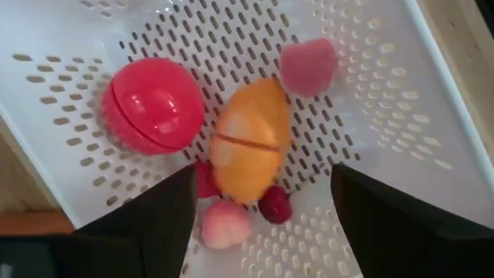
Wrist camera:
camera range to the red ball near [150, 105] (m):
0.13
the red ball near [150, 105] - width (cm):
5
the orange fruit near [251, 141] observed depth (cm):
15
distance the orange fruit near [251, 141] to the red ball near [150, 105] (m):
0.05
